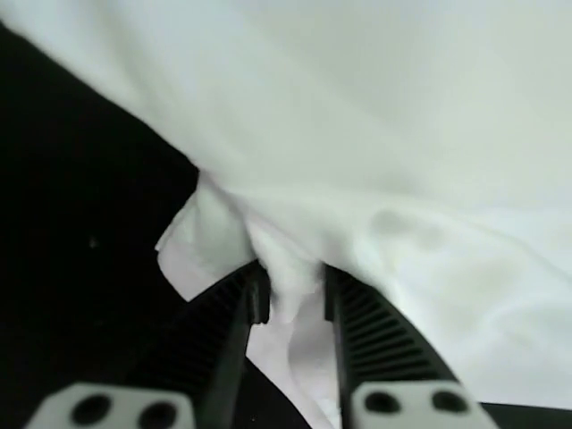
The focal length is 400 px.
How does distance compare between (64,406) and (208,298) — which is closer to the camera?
(64,406)

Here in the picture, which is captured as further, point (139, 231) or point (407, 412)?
point (139, 231)

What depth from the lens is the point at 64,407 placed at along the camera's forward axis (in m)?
0.07

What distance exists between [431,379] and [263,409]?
0.361 ft

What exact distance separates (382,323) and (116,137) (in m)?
0.09

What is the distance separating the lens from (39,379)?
0.536 ft

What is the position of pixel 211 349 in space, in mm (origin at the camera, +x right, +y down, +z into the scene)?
(-20, 31, 93)

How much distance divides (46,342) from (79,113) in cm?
9.5

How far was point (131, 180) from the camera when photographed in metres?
0.12

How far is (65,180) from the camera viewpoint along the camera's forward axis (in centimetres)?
11.8

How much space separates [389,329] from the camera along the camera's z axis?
9.7cm

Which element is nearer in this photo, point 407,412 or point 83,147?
point 407,412

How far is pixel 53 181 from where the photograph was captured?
11.9cm

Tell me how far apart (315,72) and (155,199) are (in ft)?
0.20

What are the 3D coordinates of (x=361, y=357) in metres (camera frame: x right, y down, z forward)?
(0.014, 0.032, 0.091)

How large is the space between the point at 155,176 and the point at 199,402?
65 mm

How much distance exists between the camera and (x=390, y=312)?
103 millimetres

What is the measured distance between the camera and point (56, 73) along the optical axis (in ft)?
0.34

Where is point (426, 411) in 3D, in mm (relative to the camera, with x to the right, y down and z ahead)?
(23, 35, 73)

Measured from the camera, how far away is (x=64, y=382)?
6.46 inches
